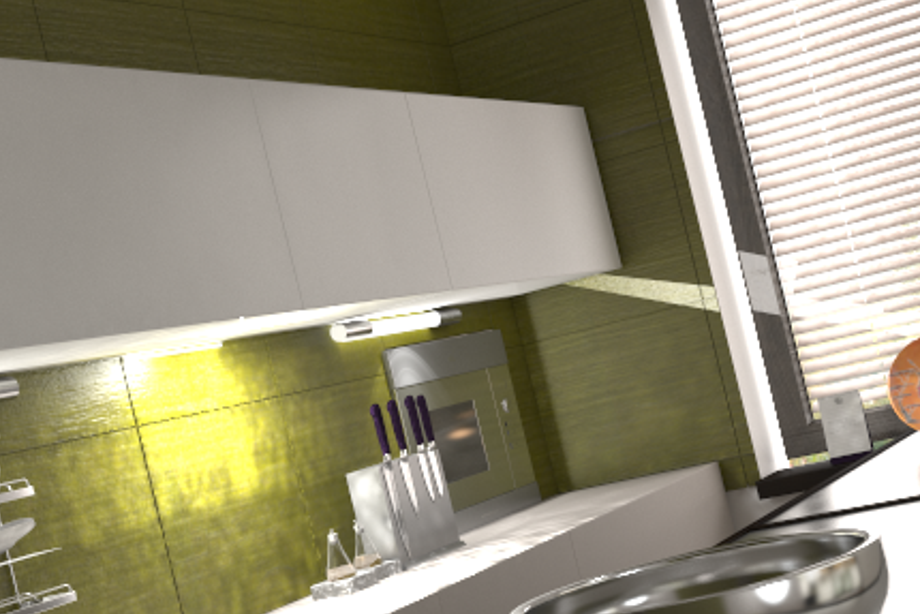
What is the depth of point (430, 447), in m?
4.168
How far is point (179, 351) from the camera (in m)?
3.637
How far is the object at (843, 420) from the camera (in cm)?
477.4
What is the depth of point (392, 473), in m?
3.974
